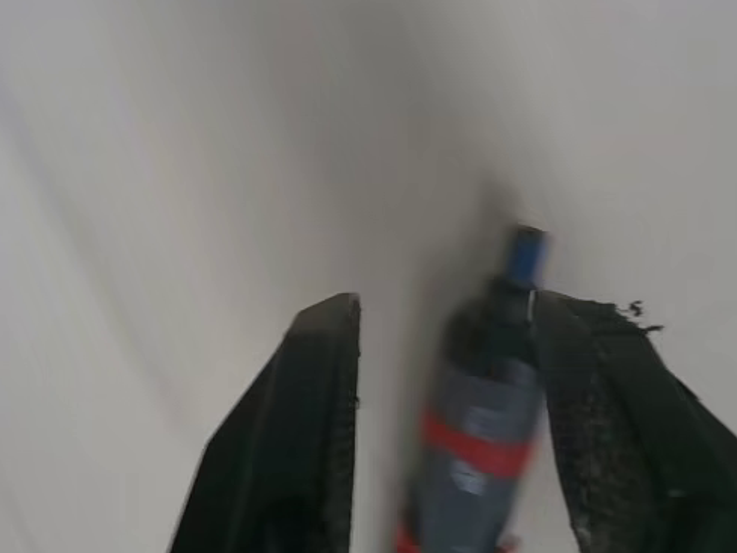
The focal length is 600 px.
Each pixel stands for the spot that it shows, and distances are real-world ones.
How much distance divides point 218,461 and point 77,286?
0.465ft

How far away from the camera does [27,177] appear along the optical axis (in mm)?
182

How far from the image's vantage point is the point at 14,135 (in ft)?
0.586

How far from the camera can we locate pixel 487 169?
14.6 cm

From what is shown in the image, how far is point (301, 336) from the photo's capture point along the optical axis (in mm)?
83

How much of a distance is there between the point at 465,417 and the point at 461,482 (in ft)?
0.063

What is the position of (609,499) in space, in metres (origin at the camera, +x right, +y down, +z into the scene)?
(0.028, 0.026, 0.071)

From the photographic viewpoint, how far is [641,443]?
6.3cm

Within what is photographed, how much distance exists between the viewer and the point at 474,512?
0.508 feet

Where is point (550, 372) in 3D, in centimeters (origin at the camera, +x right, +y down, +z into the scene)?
(2.8, 1.5, 9.3)

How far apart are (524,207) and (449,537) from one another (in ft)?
0.289

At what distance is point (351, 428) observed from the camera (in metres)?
0.088

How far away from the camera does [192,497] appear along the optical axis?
0.221 feet

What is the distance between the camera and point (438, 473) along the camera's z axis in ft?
0.513

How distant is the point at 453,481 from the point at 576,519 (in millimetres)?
73

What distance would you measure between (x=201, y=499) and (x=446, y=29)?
11.5cm

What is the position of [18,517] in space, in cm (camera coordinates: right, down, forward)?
(-13.1, 9.0, 23.4)

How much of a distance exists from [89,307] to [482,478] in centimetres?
12.8
